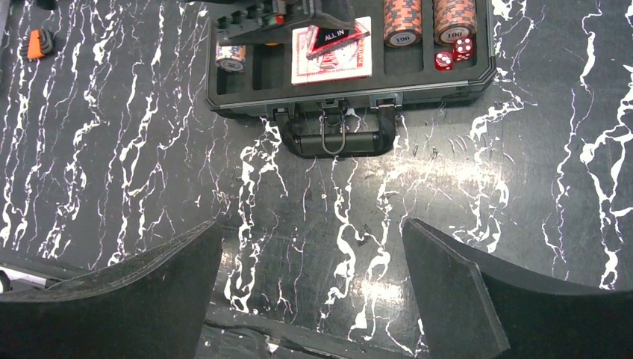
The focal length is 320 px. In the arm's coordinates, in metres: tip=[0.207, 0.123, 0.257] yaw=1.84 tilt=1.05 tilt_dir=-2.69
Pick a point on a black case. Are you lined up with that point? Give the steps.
Black case: pixel (256, 93)
Going straight down, the gripper lands at: (377, 227)
Error right in the picture ≈ -0.129 m
Error up in the picture ≈ 0.159 m
Picture right, in the arm's axes = (cos(yaw), sin(yaw)) = (cos(1.84), sin(1.84)) = (-0.266, 0.964)
Picture up, in the arm's axes = (-sin(yaw), cos(yaw)) = (-0.964, -0.266)
Move = error right × picture right + error up × picture up = -0.129 × (-0.266, 0.964) + 0.159 × (-0.964, -0.266) = (-0.119, -0.167) m
Target = tip + move = (0.207, 0.123) + (-0.119, -0.167) = (0.088, -0.044) m
Length of the move = √((-0.119)² + (-0.167)²) = 0.205 m
Lined up (within 0.02 m)? 0.205 ≥ 0.02, so no
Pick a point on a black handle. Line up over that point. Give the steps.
Black handle: pixel (357, 143)
Going straight down, the gripper lands at: (377, 227)
Error right in the picture ≈ -0.017 m
Error up in the picture ≈ 0.096 m
Picture right, in the arm's axes = (cos(yaw), sin(yaw)) = (cos(1.84), sin(1.84)) = (-0.266, 0.964)
Picture up, in the arm's axes = (-sin(yaw), cos(yaw)) = (-0.964, -0.266)
Move = error right × picture right + error up × picture up = -0.017 × (-0.266, 0.964) + 0.096 × (-0.964, -0.266) = (-0.088, -0.042) m
Target = tip + move = (0.207, 0.123) + (-0.088, -0.042) = (0.119, 0.081) m
Length of the move = √((-0.088)² + (-0.042)²) = 0.098 m
Lined up already (within 0.02 m)? 0.098 ≥ 0.02, so no
